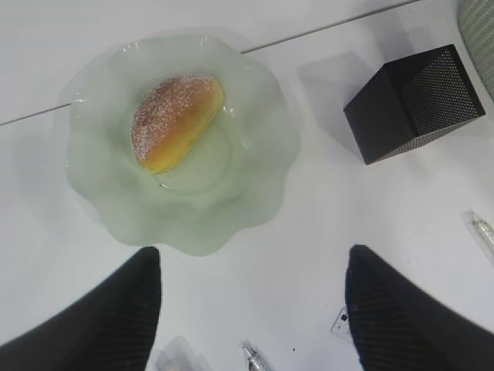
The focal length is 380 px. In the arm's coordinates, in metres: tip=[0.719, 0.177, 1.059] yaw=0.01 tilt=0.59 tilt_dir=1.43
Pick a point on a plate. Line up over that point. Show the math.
Plate: at (225, 187)
Spot straight below the gripper: (222, 260)
Error right in the picture ≈ 0.002 m
Error up in the picture ≈ 0.076 m
Picture right, in the arm's axes = (cos(yaw), sin(yaw)) = (cos(0.01), sin(0.01)) = (1.000, 0.010)
Picture up, in the arm's axes = (-sin(yaw), cos(yaw)) = (-0.010, 1.000)
Move = error right × picture right + error up × picture up = 0.002 × (1.000, 0.010) + 0.076 × (-0.010, 1.000) = (0.001, 0.076) m
Goal = tip + move = (0.719, 0.177) + (0.001, 0.076) = (0.720, 0.253) m
Length of the move = √(0.001² + 0.076²) = 0.076 m
Lined up already (within 0.02 m)? 0.076 ≥ 0.02, so no
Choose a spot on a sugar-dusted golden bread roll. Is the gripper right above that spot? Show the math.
Sugar-dusted golden bread roll: at (177, 111)
Spot straight below the gripper: (222, 260)
Error right in the picture ≈ -0.047 m
Error up in the picture ≈ 0.135 m
Picture right, in the arm's axes = (cos(yaw), sin(yaw)) = (cos(0.01), sin(0.01)) = (1.000, 0.010)
Picture up, in the arm's axes = (-sin(yaw), cos(yaw)) = (-0.010, 1.000)
Move = error right × picture right + error up × picture up = -0.047 × (1.000, 0.010) + 0.135 × (-0.010, 1.000) = (-0.048, 0.135) m
Goal = tip + move = (0.719, 0.177) + (-0.048, 0.135) = (0.671, 0.312) m
Length of the move = √((-0.048)² + 0.135²) = 0.143 m
Lined up (within 0.02 m)? 0.143 ≥ 0.02, so no
